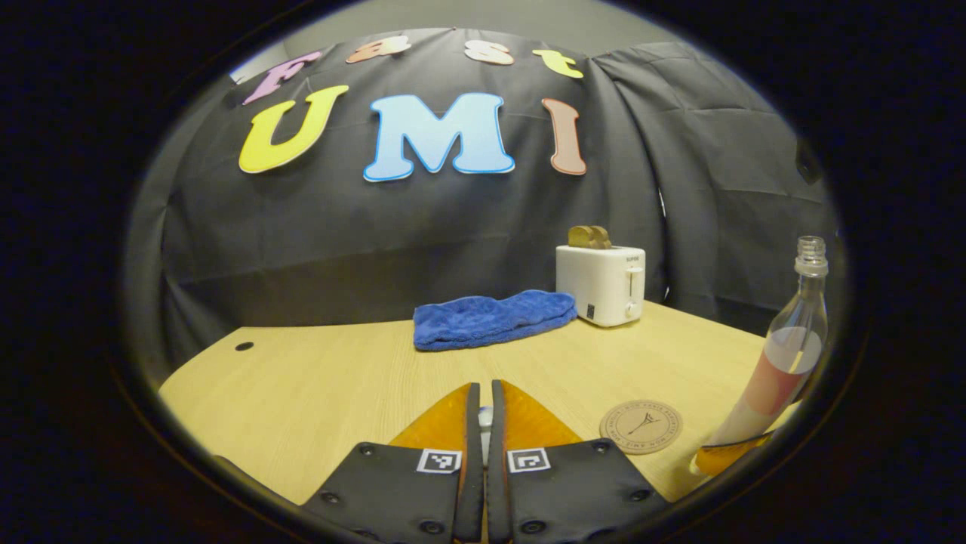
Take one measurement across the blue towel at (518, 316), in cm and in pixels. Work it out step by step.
True size ≈ 32.7 cm
Edges: (415, 327), (575, 310)
Size in pixels = √((575 - 415)² + (327 - 310)²) = 161 px
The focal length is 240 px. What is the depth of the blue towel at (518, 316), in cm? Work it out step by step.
Distance from the camera = focal length · true size / size in pixels = 240 · 32.7 / 161 = 48.7 cm
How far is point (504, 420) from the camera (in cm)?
9.0
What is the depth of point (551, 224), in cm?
61.0
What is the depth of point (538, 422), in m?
0.09
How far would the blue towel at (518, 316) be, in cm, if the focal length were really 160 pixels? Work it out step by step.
Distance from the camera = focal length · true size / size in pixels = 160 · 32.7 / 161 = 32.5 cm
